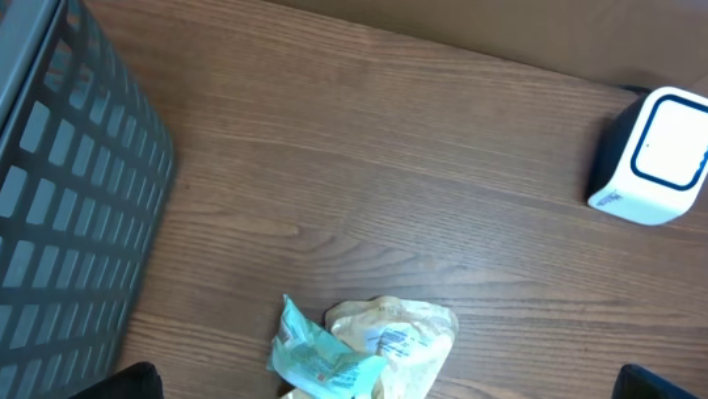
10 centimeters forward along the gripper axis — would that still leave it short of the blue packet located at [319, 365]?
Yes.
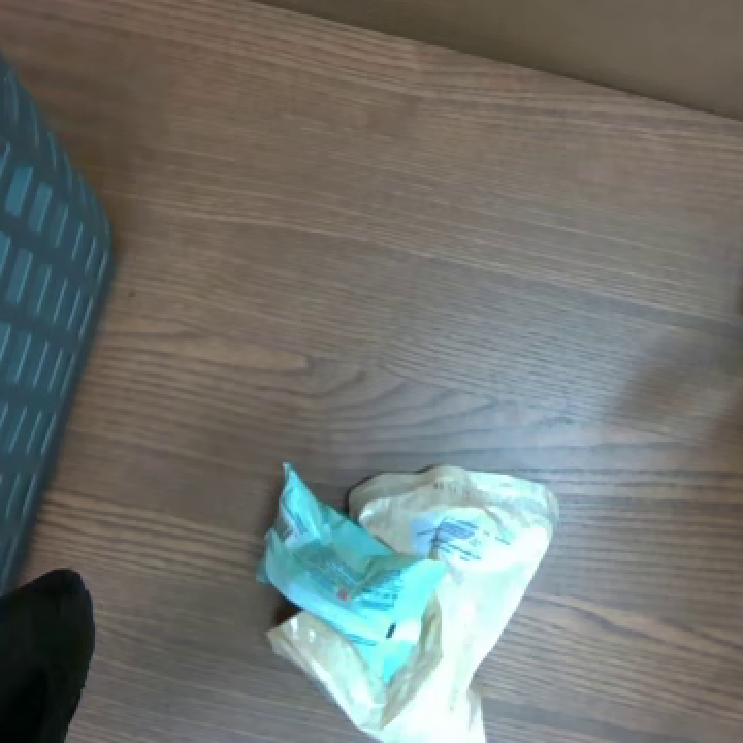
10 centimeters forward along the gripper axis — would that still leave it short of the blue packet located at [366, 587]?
Yes.
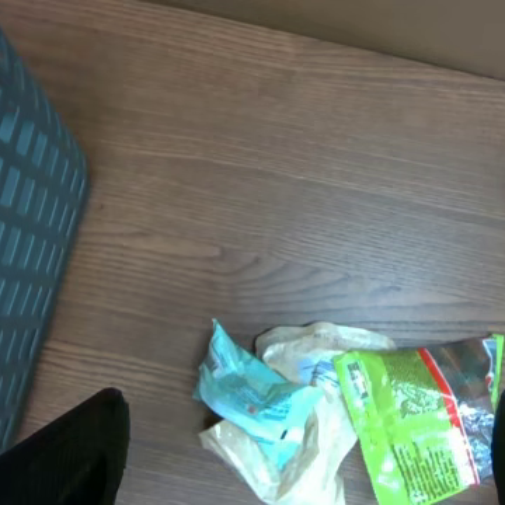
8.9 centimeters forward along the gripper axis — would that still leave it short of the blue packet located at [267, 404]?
Yes.
